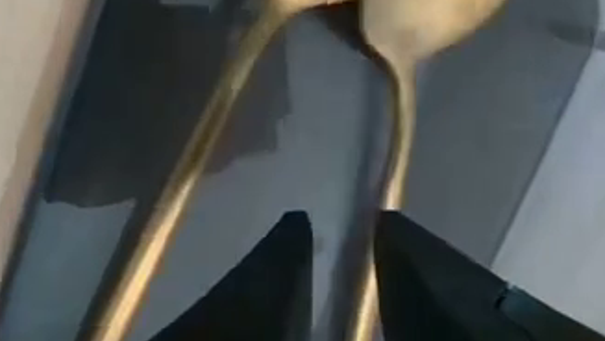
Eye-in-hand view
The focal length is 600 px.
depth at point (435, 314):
3 inches
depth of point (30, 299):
5 inches
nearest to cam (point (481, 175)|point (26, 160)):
Point (26, 160)
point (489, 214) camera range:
7 inches
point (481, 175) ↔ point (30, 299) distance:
5 inches
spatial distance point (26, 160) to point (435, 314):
3 inches
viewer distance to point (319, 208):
6 inches
